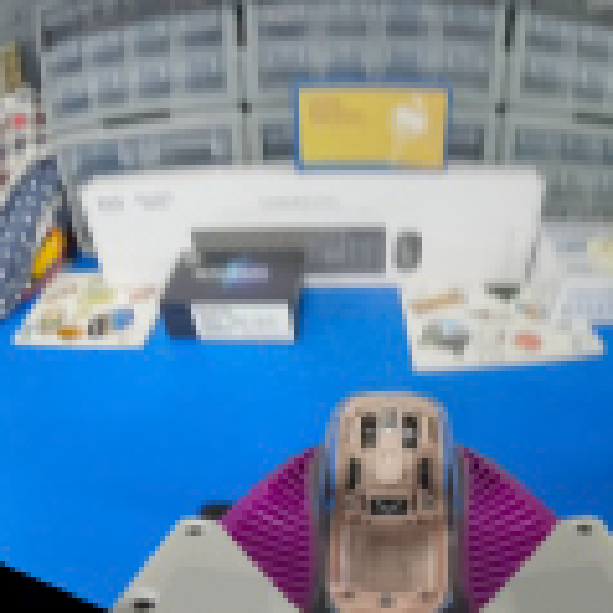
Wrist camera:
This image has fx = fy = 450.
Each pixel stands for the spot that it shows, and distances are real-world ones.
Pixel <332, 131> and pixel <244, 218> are 13.8 centimetres apart.
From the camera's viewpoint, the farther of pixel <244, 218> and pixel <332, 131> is pixel <244, 218>.
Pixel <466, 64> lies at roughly 41.5 centimetres from the camera.
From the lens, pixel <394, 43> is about 41.6 centimetres away.
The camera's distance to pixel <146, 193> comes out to 48.3 centimetres.
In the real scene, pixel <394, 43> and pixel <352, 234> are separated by 21.6 centimetres, point to point.
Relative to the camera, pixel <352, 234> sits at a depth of 48.8 centimetres.
